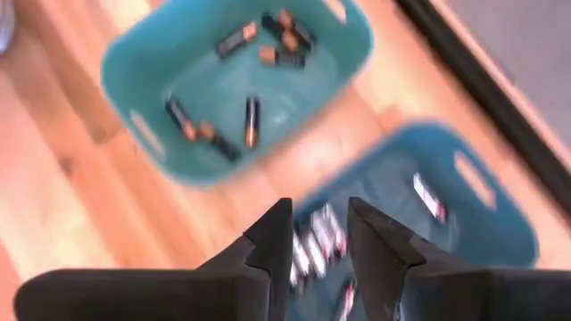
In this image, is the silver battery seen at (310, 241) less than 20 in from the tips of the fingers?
Yes.
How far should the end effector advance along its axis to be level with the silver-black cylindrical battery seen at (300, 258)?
13.0 cm.
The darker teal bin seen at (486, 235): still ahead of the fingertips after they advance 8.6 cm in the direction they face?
Yes.
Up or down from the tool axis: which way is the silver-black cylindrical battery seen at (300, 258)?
Down.
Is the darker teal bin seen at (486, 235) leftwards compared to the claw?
No.
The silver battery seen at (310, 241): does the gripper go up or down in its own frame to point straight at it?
Down.
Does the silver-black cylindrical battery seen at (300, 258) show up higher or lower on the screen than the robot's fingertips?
Lower.
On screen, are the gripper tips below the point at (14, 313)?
No.
